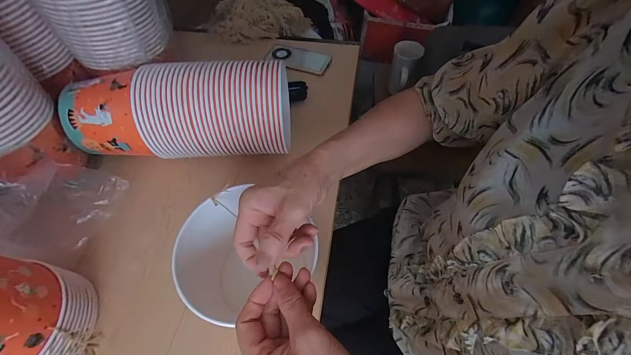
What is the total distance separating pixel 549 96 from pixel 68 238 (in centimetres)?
61.7

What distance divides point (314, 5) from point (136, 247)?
0.981m

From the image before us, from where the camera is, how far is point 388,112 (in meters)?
0.375

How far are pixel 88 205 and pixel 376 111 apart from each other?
1.501 feet

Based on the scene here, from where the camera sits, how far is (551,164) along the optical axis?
231 mm

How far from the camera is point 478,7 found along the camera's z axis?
4.824 feet

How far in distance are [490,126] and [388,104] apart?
0.435 ft

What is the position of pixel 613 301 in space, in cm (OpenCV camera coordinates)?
(19.1, 8.0, 17.9)

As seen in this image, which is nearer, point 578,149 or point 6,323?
point 578,149

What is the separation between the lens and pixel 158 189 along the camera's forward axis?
50.2 cm

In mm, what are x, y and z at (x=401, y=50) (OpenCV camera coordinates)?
(247, -364, 797)

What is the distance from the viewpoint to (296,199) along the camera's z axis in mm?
271

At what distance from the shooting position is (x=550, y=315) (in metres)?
0.207

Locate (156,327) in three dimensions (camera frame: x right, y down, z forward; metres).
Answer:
(-0.235, 0.222, 0.412)

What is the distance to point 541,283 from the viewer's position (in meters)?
0.216

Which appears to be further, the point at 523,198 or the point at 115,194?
the point at 115,194

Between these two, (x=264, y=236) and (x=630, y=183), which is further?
(x=264, y=236)

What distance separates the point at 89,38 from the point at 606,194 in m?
0.658

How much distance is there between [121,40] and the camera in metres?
0.464

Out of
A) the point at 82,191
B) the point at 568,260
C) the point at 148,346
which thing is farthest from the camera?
the point at 82,191

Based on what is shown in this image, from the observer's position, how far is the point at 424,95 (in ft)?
1.231

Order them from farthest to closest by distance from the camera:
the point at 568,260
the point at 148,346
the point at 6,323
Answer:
the point at 148,346, the point at 6,323, the point at 568,260

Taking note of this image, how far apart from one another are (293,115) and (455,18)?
3.546ft
